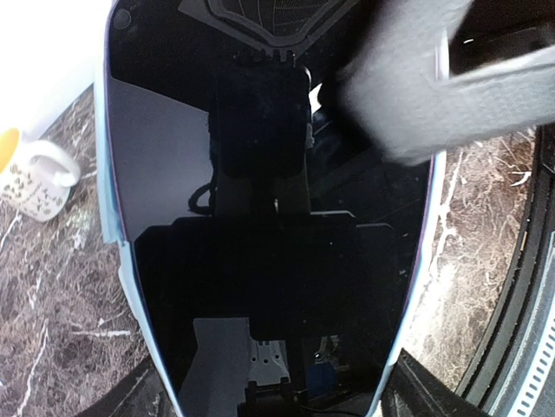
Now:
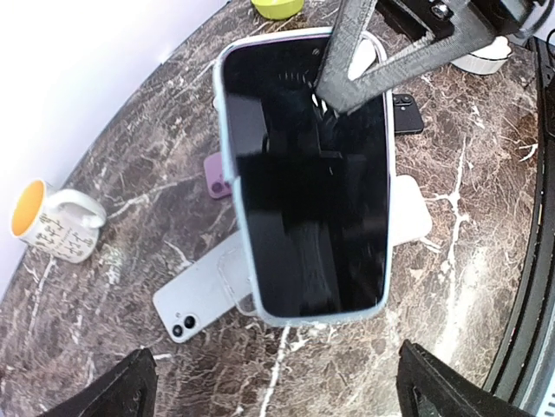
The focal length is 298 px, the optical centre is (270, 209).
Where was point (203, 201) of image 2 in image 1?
hidden
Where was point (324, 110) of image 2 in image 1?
moved
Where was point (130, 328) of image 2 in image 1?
[90, 299]
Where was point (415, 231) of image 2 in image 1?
hidden
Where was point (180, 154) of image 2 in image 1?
hidden
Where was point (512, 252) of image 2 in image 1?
[492, 273]
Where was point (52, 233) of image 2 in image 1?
[21, 186]
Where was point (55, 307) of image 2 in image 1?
[15, 266]
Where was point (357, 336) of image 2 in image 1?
hidden
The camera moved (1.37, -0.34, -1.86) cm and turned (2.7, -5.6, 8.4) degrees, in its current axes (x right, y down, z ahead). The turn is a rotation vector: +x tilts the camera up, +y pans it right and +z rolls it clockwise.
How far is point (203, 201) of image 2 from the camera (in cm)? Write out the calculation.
Match in image 1: hidden, so can't triangulate
Depth by eye ≈ 38.0 cm
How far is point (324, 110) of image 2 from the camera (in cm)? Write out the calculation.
Match in image 1: it moved, so can't triangulate
Depth by eye ≈ 12.3 cm
